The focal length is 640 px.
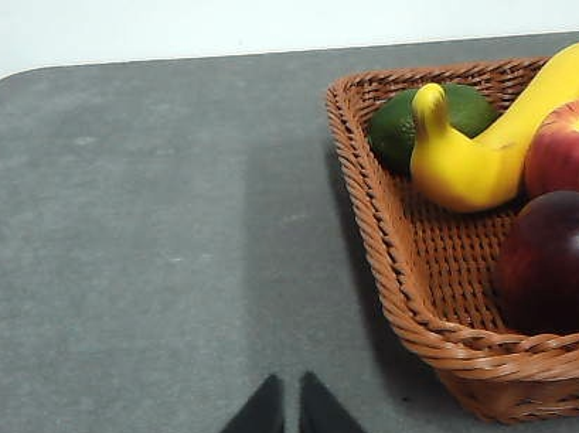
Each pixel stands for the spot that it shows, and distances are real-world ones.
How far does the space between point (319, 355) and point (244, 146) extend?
24.6 cm

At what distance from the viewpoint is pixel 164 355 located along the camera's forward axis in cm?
30.3

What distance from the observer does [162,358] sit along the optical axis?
0.991 feet

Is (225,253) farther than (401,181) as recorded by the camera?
No

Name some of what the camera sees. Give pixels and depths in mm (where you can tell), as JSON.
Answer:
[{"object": "wicker basket", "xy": [395, 252], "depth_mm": 257}, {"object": "green fruit", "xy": [406, 125]}]

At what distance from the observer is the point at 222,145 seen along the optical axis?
0.511 m

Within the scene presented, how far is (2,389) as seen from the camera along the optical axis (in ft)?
0.949

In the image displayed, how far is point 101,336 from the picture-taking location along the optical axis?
31.7 centimetres

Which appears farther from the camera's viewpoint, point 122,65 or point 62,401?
point 122,65

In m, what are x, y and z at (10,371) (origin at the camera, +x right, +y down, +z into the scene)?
(-0.130, 0.072, 0.299)

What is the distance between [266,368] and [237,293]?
6.0 cm

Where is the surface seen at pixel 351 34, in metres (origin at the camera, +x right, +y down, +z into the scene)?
(0.069, -0.200, 0.715)

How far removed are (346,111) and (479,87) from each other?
112 mm

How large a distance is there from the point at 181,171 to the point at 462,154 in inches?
8.66

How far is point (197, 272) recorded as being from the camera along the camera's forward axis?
36.1 centimetres

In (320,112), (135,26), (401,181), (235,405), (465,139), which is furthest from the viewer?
(135,26)

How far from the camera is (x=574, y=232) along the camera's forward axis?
0.255 meters

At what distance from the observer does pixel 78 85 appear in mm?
656
